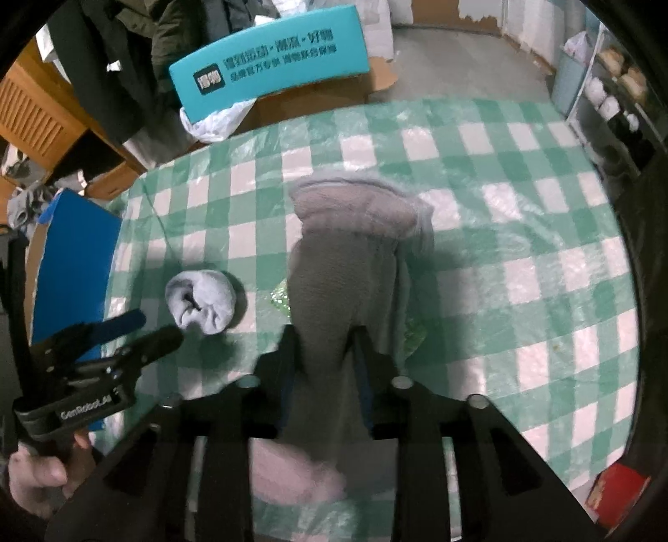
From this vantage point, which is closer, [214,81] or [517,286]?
[517,286]

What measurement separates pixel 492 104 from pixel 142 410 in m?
0.500

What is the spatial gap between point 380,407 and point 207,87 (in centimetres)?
51.2

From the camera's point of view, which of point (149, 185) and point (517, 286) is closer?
point (517, 286)

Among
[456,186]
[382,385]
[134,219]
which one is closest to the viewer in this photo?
[382,385]

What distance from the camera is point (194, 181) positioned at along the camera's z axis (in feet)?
0.862

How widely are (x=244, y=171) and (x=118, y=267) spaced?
0.199 meters

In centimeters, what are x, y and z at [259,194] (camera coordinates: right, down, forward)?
(-6.3, -7.4, 24.1)

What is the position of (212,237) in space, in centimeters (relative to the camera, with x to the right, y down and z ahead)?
(-11.2, -3.3, 24.3)

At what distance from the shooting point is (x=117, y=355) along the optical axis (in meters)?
0.109

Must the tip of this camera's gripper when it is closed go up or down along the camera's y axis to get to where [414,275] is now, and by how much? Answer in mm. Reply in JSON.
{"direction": "up", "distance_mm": 32}

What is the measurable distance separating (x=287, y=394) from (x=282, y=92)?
0.470m

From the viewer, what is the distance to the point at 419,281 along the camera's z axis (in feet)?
0.620

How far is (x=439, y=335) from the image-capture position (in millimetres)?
173

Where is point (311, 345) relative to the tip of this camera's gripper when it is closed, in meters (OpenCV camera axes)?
(-0.006, -0.002, -0.016)

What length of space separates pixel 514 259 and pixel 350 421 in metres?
0.174

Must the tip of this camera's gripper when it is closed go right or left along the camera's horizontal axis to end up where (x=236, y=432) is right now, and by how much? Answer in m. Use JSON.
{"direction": "left", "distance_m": 0.024}

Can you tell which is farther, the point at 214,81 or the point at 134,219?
the point at 214,81

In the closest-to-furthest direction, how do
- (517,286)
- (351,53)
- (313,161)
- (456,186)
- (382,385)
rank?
(382,385) → (517,286) → (456,186) → (313,161) → (351,53)

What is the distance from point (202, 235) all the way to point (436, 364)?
0.248 metres

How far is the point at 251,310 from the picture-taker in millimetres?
215

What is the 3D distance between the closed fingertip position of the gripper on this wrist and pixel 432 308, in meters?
0.097

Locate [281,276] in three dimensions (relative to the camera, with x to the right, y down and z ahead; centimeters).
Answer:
(-3.5, 0.6, 21.8)

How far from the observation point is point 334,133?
8.97 inches

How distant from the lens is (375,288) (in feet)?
0.385

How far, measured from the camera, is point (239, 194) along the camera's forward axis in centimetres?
24.7

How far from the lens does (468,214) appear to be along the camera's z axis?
0.189 meters
